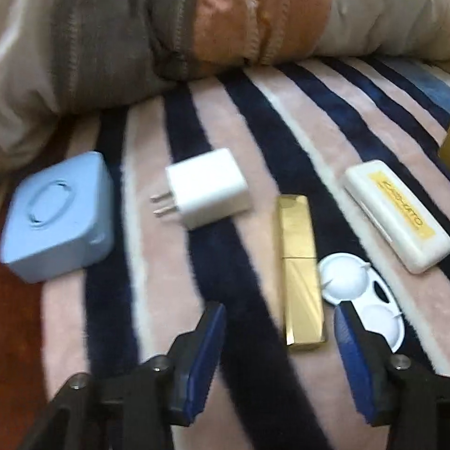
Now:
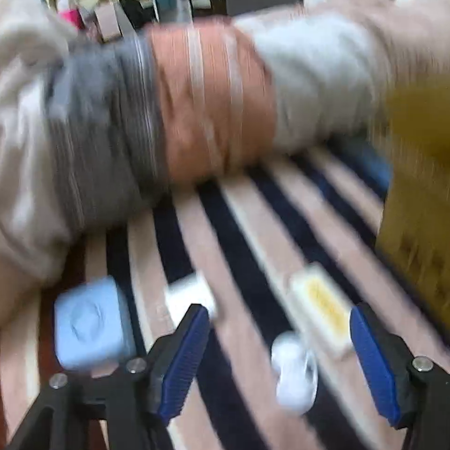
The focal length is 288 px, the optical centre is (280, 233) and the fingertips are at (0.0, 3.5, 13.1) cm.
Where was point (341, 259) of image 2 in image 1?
[402, 162]
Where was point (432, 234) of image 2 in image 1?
out of view
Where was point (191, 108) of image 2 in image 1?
out of view
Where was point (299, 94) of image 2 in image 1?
out of view
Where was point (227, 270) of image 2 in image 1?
[258, 155]
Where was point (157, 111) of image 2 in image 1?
out of view
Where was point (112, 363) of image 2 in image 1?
[74, 253]
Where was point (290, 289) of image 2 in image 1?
[345, 182]
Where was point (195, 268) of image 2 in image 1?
[215, 147]
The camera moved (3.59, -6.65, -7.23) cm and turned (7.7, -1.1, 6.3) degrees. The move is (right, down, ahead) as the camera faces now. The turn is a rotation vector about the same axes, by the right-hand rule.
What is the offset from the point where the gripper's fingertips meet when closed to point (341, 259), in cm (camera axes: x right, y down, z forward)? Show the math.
In image 1: (402, 162)
Lens distortion: too large to triangulate
Depth by eye ≈ 29.1 cm
Right of the camera = (x − centre x) × depth / focal length = (341 − 280) × 29.1 / 288 = 6.2 cm
Down from the camera = (y − centre y) × depth / focal length = (259 − 233) × 29.1 / 288 = 2.6 cm
Offset = (right, down, depth) − fingertips = (6.2, 2.6, 29.1) − (0.0, 3.5, 13.1) = (6.2, -0.9, 16.0) cm
Is that point where the fingertips would close? no
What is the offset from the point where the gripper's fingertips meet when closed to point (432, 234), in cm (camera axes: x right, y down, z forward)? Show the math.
In image 1: out of view, so can't triangulate
Depth by eye ≈ 21.2 cm
Right of the camera ≈ 12.4 cm
Down from the camera ≈ 0.1 cm
Offset = (right, down, depth) − fingertips = (12.4, 0.1, 21.2) − (0.0, 3.5, 13.1) = (12.4, -3.4, 8.1) cm
Is that point where the fingertips would close? no
